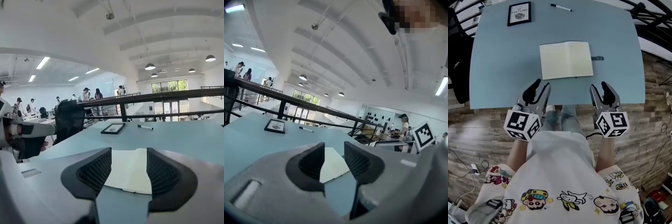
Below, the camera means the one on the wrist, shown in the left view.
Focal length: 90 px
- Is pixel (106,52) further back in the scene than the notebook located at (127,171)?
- yes
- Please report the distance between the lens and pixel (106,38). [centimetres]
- The depth is 294.9 centimetres.
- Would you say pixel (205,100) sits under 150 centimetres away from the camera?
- no
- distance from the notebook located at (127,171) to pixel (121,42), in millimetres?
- Roughly 4700 millimetres.
